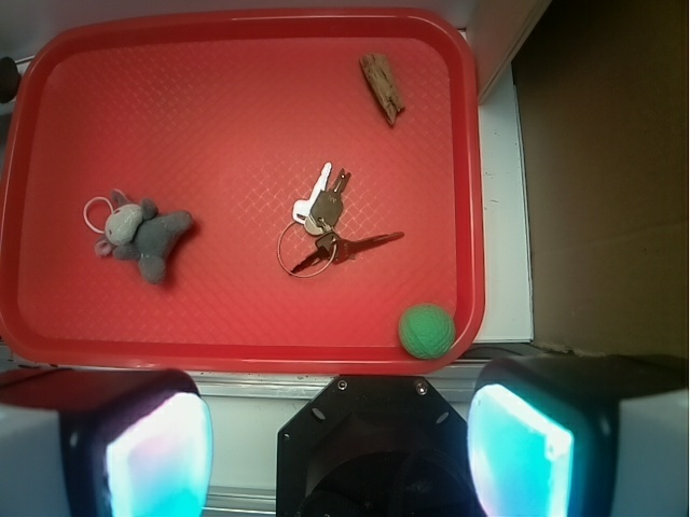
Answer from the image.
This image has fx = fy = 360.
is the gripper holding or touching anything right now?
No, the gripper isn't holding anything.
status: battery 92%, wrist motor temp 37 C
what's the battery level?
It's at 92%.
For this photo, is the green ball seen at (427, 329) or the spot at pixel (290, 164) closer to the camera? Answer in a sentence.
Of the green ball seen at (427, 329) and the spot at pixel (290, 164), the lower depth value goes to the green ball seen at (427, 329).
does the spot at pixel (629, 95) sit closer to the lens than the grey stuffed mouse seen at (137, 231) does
Yep
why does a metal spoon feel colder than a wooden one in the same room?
Metal conducts heat away from your hand faster than wood does.
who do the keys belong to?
Can't tell from the photo.
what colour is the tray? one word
Red
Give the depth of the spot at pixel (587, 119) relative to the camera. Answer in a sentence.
Looking through the camera, the spot at pixel (587, 119) is about 22.2 cm away.
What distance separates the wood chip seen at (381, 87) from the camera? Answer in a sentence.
From the viewpoint of this photo, the wood chip seen at (381, 87) is 30.6 cm away.
